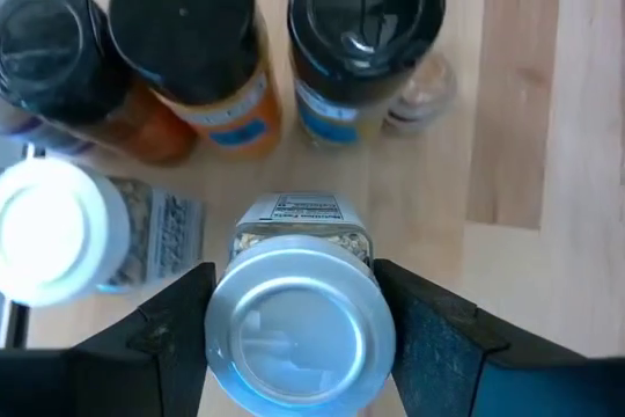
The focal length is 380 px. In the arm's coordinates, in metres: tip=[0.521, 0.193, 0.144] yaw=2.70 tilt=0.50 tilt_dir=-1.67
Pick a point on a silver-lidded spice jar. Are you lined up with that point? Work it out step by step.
Silver-lidded spice jar: at (300, 324)
Going straight down, the gripper lands at: (292, 276)
Offset right in the image ~ 0.004 m
Offset up in the image ~ -0.009 m
Image right, in the arm's axes = (cos(yaw), sin(yaw)) = (cos(2.70), sin(2.70)) = (-0.904, 0.427)
Image up, in the arm's axes = (-sin(yaw), cos(yaw)) = (-0.427, -0.904)
Move = offset right * image right + offset up * image up = 0.004 * (-0.904, 0.427) + (-0.009) * (-0.427, -0.904) = (0.000, 0.010) m
New position = tip + move = (0.521, 0.193) + (0.000, 0.010) = (0.521, 0.203) m
Length of the move = sqrt(0.000**2 + 0.010**2) = 0.010 m
Lined up (within 0.02 m)? 0.010 < 0.02, so yes
